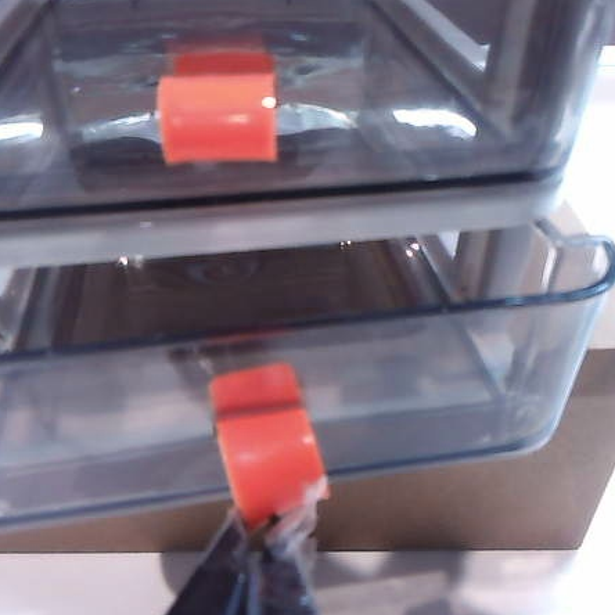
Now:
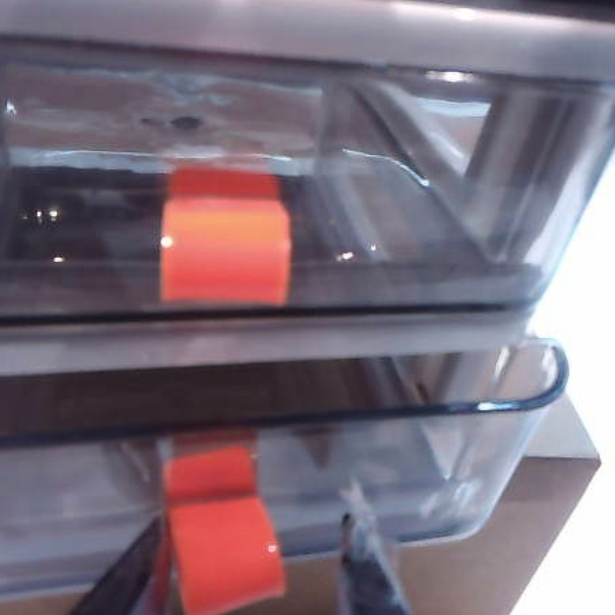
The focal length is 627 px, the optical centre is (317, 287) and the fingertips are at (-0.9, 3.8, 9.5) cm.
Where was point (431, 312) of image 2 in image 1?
[451, 187]
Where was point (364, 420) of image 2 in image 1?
[400, 318]
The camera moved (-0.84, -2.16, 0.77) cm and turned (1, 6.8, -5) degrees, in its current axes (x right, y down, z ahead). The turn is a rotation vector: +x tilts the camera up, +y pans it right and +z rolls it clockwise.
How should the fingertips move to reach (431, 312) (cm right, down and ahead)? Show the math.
Same point in image 1: (451, 187)
Lens distortion: small
With the camera's turn undone = (451, 187) rotated by (-1, -6.8, 5) degrees = (382, 209)
Disparity in y = 209 − 312 = -103 px
Pixels from centre = 209 − 287 = -78 px
Depth = (focal length × move down − pixels from centre × move ahead) / disparity = (627 × (-2.16) − (-78) × 0.77) / (-103) = (-1354.32 − (-60.06)) / (-103) = -1294.26 / (-103) = 12.6 cm
Right of the camera = (x − centre x) × depth / focal length = (431 − 317) × 12.6 / 627 = 2.3 cm
Down from the camera = (y − centre y) × depth / focal length = (312 − 287) × 12.6 / 627 = 0.5 cm
From the fingertips = (right, down, depth) − fingertips = (2.3, 0.5, 12.6) − (-0.9, 3.8, 9.5) = (3.2, -3.3, 3.1) cm
Between the fingers? no
